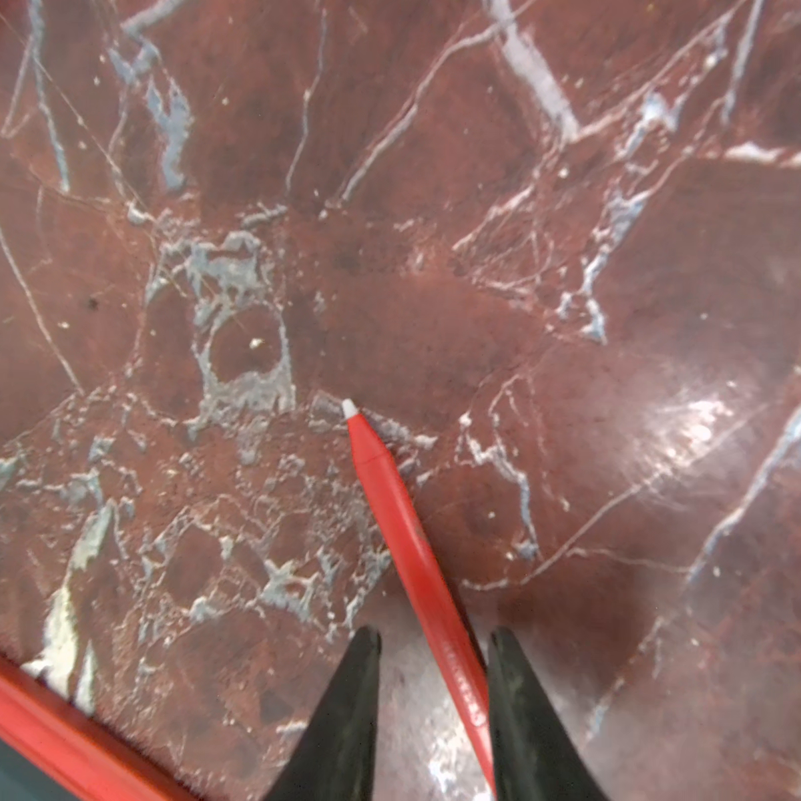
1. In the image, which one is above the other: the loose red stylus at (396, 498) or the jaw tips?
The loose red stylus at (396, 498).
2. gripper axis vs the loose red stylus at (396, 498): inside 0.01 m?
No.
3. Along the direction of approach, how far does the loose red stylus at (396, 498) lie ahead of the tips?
About 20 mm.
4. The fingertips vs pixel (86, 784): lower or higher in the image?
Higher.
